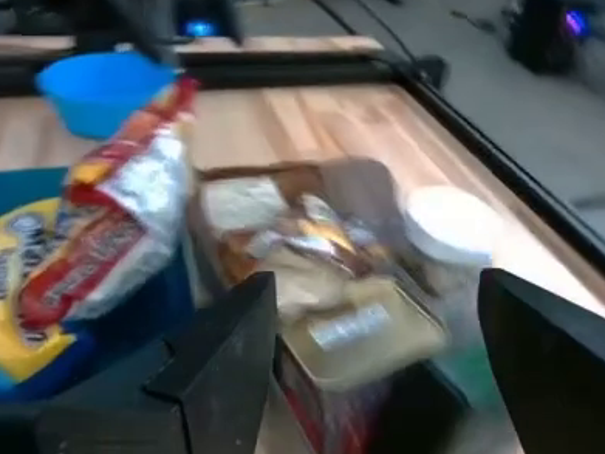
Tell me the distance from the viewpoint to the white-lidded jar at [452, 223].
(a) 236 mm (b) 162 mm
(a) 236 mm
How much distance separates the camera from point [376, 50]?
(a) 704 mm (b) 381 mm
(a) 704 mm
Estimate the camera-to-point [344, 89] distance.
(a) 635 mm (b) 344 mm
(a) 635 mm
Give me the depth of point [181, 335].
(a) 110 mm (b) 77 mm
(b) 77 mm
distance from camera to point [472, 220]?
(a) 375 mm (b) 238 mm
(b) 238 mm
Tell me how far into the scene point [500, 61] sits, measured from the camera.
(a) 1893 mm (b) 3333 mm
(b) 3333 mm
